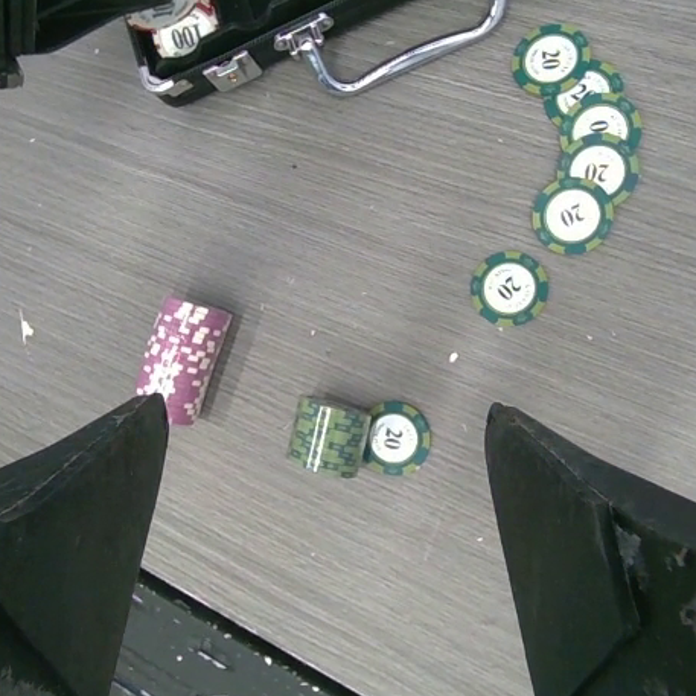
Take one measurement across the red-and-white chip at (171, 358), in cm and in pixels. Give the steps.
True size ≈ 3.8 cm
Opposite edges: (146, 349), (212, 373)
Apparent size = sqrt((212 - 146)^2 + (373 - 349)^2) = 70 px
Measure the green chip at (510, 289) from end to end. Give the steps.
True size ≈ 3.9 cm
Opposite edges: (471, 289), (547, 289)
Apparent size = 547 - 471 = 76 px
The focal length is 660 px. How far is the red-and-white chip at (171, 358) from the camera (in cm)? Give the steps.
Depth = focal length * true size / apparent size = 660 * 3.8 / 70 = 35.8 cm
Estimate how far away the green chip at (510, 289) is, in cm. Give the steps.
Depth = focal length * true size / apparent size = 660 * 3.9 / 76 = 33.9 cm
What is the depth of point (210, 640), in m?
0.385
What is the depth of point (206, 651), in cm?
38.5
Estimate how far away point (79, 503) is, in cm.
10.1
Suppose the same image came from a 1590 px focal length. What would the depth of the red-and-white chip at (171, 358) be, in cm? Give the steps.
Depth = focal length * true size / apparent size = 1590 * 3.8 / 70 = 86.3 cm
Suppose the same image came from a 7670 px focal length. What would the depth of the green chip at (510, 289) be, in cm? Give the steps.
Depth = focal length * true size / apparent size = 7670 * 3.9 / 76 = 393.6 cm
